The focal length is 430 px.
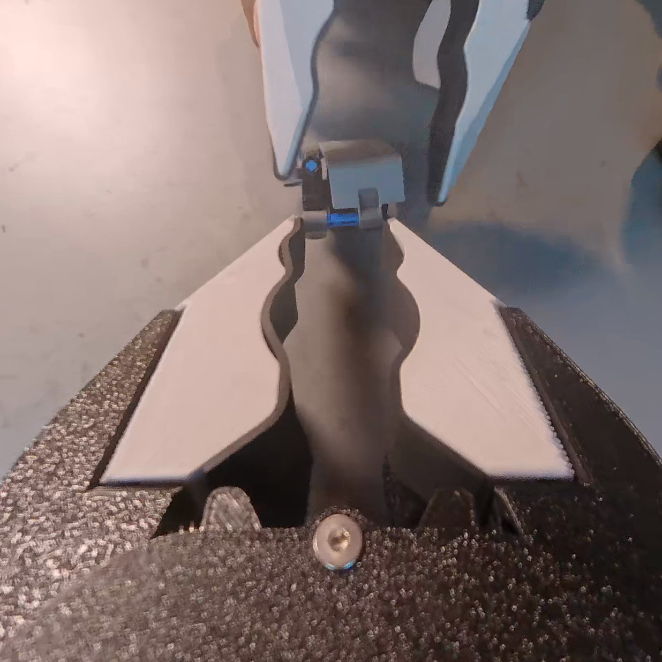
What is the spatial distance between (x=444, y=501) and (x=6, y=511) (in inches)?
2.35

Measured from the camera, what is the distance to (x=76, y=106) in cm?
17.4

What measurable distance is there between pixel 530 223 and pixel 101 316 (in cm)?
17.2

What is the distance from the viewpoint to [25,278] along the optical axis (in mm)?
160

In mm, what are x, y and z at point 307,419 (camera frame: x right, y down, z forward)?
(-7, 28, 155)

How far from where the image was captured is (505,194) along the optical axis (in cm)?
17.7

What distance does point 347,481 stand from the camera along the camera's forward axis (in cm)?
15.2

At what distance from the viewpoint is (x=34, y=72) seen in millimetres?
176

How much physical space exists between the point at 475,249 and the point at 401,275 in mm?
81

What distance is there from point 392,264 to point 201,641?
9.3cm

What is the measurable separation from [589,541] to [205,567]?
0.05 metres

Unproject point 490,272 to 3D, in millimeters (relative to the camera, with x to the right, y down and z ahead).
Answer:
(65, -25, 169)

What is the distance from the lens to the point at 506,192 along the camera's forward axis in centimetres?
17.7

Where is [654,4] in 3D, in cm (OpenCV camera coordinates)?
(17.9, -18.0, 20.4)

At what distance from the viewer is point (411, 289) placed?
0.330ft

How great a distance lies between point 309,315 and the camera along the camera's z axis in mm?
163

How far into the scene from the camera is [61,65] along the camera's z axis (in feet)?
0.58

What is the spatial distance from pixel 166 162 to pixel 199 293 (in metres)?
0.10
